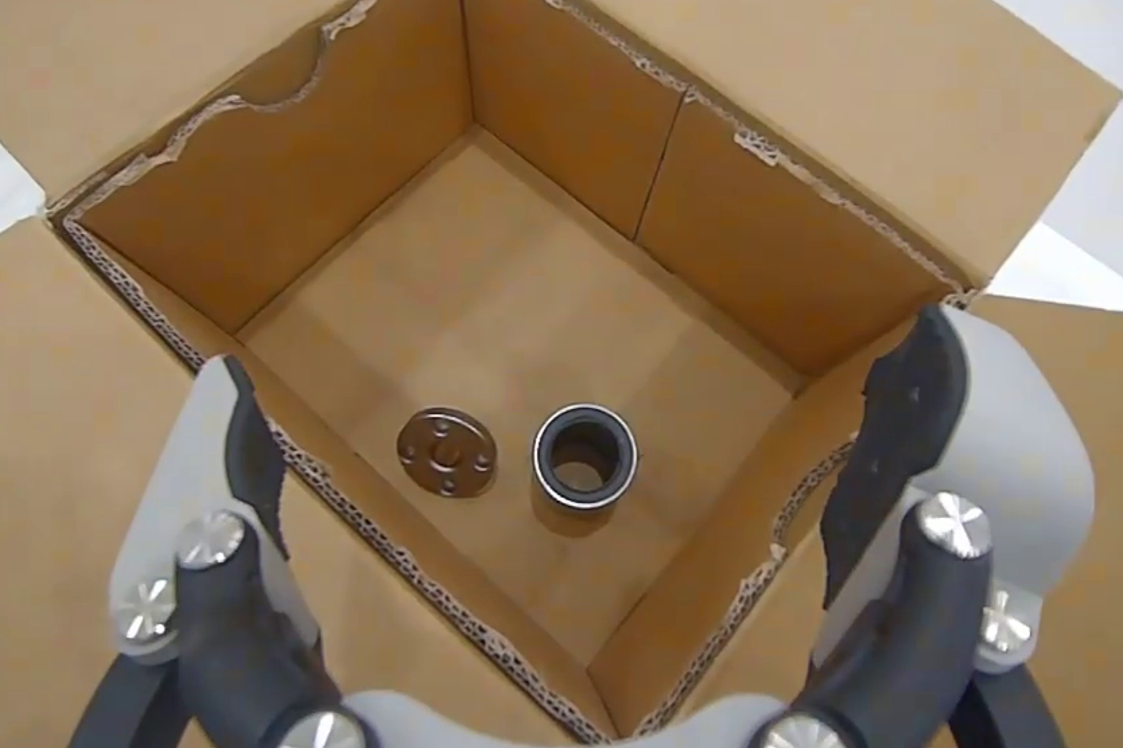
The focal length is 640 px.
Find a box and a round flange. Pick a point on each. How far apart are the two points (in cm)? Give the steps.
Box: at (656, 137), depth ≈ 33.4 cm
Round flange: at (446, 452), depth ≈ 35.4 cm
Difference across the image ≈ 20.3 cm
Depth difference = 35.4 - 33.4 = 2.0 cm
Straight-line distance = √(difference across the image² + depth difference²) = √(20.3² + 2.0²) = 20.4 cm
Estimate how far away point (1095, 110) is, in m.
0.274
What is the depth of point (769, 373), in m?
0.408
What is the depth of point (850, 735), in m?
0.060
